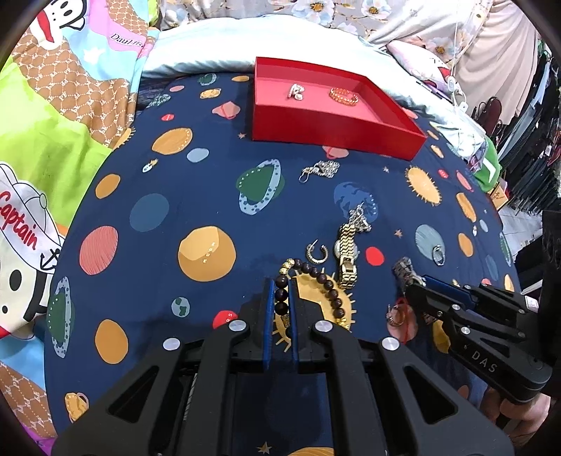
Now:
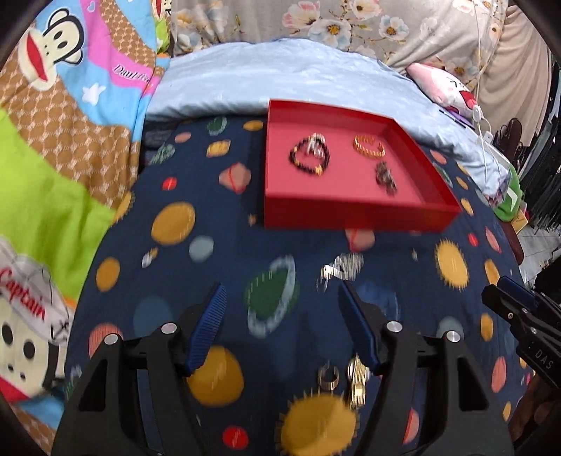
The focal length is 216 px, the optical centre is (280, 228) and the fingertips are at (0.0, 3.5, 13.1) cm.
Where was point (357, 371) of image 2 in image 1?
[344, 250]
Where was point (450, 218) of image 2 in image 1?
[417, 148]
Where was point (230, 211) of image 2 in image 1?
[223, 130]
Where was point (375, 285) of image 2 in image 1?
[352, 186]
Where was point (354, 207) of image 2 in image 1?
[329, 120]
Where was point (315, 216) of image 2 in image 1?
[296, 128]
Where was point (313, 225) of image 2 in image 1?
[295, 137]
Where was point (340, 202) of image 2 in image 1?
[317, 115]
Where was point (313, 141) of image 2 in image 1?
[294, 87]
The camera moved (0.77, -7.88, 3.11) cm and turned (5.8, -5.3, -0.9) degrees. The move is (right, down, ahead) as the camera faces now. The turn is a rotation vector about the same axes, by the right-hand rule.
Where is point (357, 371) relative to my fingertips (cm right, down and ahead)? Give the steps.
Same point in image 1: (344, 250)
Lens distortion: too large to triangulate
Depth ≈ 13.7 cm
Right of the camera ≈ 6.1 cm
Down from the camera ≈ 11.5 cm
Offset = (right, down, depth) - fingertips = (6.1, 11.5, 13.7) - (0.0, 3.5, 13.1) = (6.1, 8.0, 0.6) cm
Between the fingers? no
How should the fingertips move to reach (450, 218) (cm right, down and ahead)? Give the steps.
Same point in image 1: (417, 148)
Lens distortion: too large to triangulate
Depth ≈ 20.8 cm
Right of the camera ≈ 21.2 cm
Down from the camera ≈ -1.2 cm
Offset = (right, down, depth) - fingertips = (21.2, -1.2, 20.8) - (0.0, 3.5, 13.1) = (21.2, -4.7, 7.7) cm
Between the fingers? no
